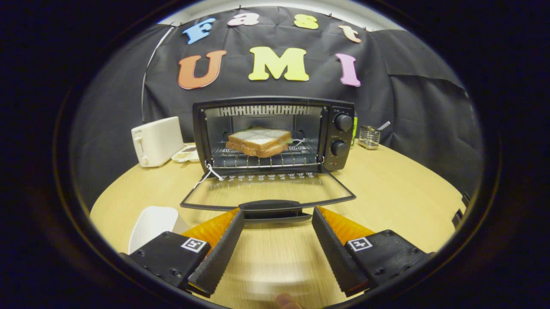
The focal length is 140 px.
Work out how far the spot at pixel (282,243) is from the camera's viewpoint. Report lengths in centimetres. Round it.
Approx. 14 cm.
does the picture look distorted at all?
yes, it has a round fisheye look with dark corners.
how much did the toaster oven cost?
can't tell from the photo
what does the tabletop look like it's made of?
light-coloured wood
